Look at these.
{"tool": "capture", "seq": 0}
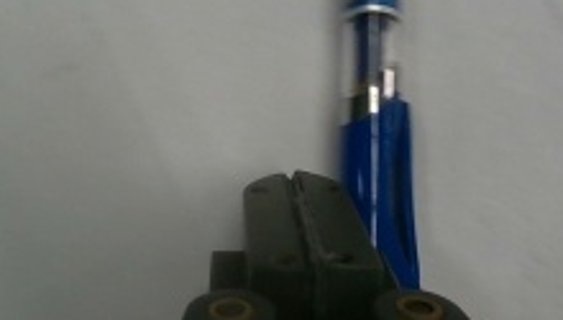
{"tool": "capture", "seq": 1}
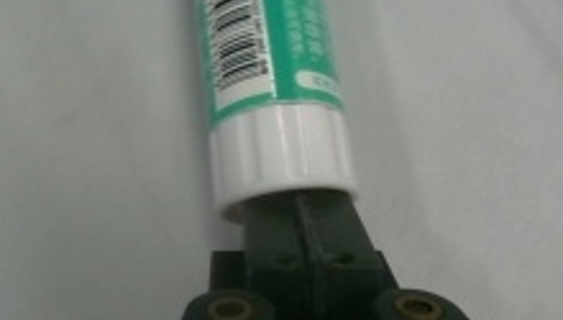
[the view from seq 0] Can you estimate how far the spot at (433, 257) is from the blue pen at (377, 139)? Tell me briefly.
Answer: roughly 2.6 cm
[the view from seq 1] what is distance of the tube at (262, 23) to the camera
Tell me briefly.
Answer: It's about 11.1 cm away.
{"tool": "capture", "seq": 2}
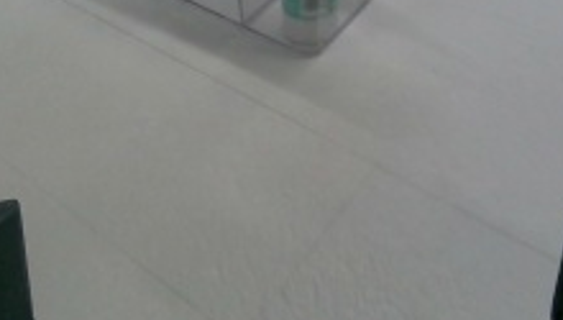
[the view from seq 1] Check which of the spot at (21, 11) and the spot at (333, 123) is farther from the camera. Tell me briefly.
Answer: I'd go with the spot at (21, 11).
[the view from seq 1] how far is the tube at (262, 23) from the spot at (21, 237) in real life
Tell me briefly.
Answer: The distance is about 6.9 cm.
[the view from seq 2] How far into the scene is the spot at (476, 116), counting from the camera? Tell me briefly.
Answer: Approximately 24.9 cm.
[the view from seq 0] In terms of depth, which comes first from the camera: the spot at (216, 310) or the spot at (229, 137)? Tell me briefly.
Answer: The spot at (216, 310) is in front.
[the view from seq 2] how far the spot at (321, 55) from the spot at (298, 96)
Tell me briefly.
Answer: They're about 2.9 cm apart.
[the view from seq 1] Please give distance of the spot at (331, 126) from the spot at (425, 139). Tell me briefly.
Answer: 3.6 cm
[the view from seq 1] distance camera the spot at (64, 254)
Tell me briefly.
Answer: It's roughly 11.6 cm from the lens.
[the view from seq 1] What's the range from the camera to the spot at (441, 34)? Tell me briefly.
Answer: It's 12.8 cm away.
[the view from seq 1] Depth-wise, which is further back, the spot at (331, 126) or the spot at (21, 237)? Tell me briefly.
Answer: I'd go with the spot at (21, 237).
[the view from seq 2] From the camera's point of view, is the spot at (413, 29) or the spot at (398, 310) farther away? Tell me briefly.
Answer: That's the spot at (413, 29).
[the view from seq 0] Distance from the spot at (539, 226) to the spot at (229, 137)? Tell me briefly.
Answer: Close to 6.6 cm.
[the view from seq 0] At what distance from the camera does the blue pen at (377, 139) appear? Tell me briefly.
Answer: Depth: 11.6 cm.
